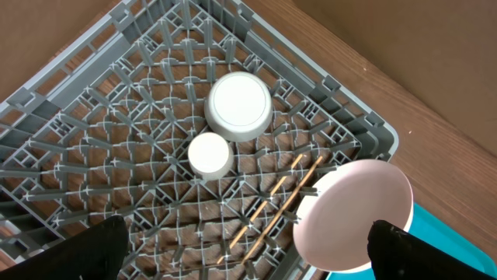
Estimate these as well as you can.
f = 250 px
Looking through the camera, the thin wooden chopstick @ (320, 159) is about 48 cm away.
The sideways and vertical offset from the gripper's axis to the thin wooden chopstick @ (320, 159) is 14 cm right and 17 cm down.
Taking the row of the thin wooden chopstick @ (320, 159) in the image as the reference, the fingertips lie below it.
